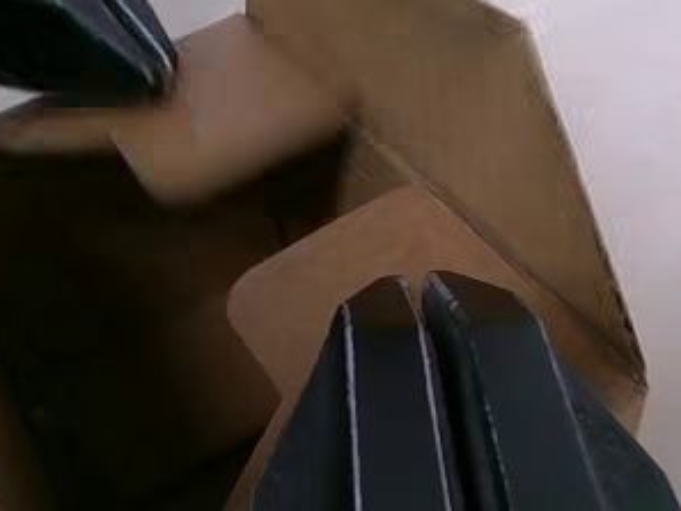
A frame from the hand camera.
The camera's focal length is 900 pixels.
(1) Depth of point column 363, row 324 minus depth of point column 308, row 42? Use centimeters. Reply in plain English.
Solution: Something like -6.9 cm.
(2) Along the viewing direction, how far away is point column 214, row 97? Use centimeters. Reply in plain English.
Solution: 14.4 cm or so.
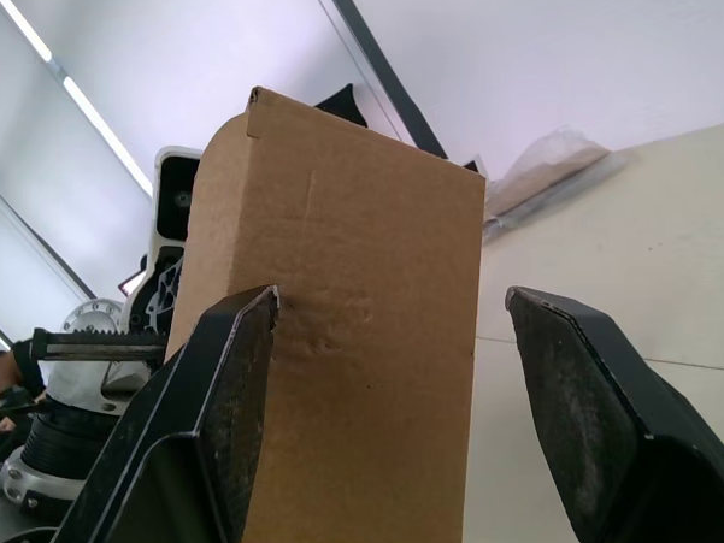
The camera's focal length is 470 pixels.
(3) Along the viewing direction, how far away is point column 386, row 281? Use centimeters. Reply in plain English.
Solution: 11.5 cm or so.
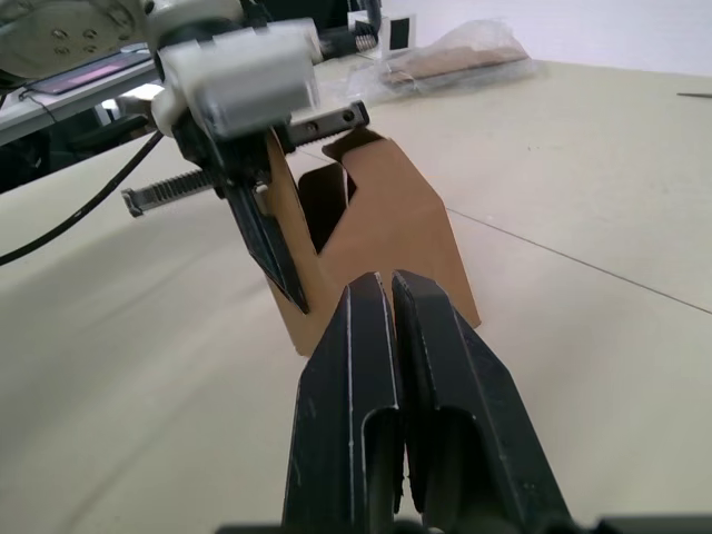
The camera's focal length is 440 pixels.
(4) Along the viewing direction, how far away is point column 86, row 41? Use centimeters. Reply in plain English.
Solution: 23.6 cm or so.
